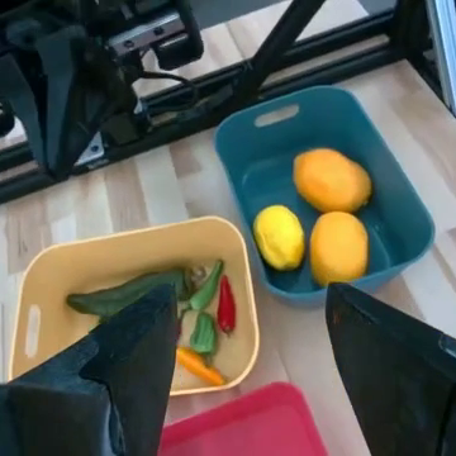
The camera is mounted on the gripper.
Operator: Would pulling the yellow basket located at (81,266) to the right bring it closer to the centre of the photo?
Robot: yes
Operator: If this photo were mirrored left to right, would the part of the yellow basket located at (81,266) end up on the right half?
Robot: yes
